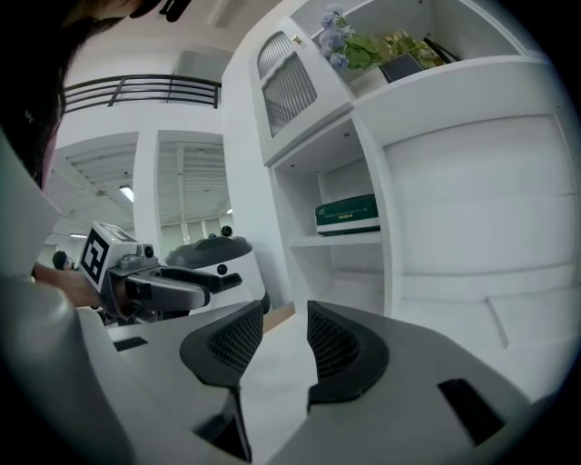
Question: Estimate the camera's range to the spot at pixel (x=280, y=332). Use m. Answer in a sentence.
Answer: The camera is separated from the spot at pixel (x=280, y=332) by 0.354 m.

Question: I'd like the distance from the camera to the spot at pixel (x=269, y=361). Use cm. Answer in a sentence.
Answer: From where the picture was taken, the spot at pixel (x=269, y=361) is about 25.4 cm away.

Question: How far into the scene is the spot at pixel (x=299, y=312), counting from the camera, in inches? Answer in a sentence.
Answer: From the viewpoint of this photo, the spot at pixel (x=299, y=312) is 16.8 in away.

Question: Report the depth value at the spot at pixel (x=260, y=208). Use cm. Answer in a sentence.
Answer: The spot at pixel (x=260, y=208) sits 98.6 cm from the camera.

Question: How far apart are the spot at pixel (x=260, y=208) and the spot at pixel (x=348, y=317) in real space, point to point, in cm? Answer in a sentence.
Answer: distance from the spot at pixel (x=260, y=208) to the spot at pixel (x=348, y=317) is roughly 97.2 cm

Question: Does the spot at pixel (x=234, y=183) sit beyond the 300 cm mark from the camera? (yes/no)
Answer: no

